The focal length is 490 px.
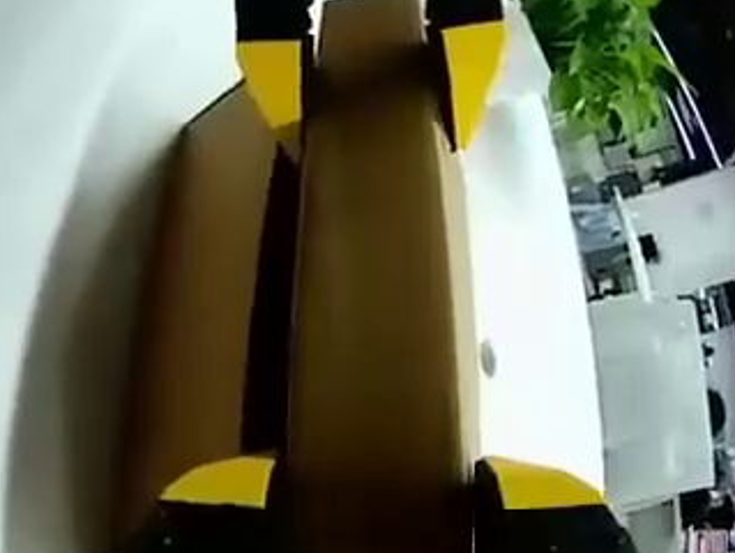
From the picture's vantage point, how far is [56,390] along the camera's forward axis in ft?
0.549

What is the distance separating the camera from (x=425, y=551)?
0.093 m

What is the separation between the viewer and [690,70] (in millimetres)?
4372

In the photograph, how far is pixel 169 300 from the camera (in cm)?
19.2

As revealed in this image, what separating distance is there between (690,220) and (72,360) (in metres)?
5.871

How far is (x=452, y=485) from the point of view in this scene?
10.0 cm

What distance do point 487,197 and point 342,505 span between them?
571 mm

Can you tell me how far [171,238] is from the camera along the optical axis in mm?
212

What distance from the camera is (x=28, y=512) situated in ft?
0.464

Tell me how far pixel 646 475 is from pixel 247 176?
42.16 inches

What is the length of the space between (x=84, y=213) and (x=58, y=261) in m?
0.027

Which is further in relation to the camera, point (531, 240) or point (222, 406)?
point (531, 240)

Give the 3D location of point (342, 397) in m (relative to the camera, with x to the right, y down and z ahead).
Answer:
(-0.006, 0.028, 0.109)

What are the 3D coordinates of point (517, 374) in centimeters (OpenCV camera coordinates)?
(18.2, 12.1, 56.5)

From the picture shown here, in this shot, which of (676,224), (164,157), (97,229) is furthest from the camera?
(676,224)

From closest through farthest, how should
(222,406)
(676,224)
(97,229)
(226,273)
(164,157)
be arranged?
(222,406)
(226,273)
(97,229)
(164,157)
(676,224)

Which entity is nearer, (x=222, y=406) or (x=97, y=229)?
(x=222, y=406)

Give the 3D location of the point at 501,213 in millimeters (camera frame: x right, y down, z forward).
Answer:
(186, -86, 653)

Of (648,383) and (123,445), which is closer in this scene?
(123,445)

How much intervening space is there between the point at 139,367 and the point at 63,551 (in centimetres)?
9.2

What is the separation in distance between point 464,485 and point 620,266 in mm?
4251

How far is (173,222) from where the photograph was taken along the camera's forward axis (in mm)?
216

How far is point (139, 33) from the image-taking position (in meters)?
0.236
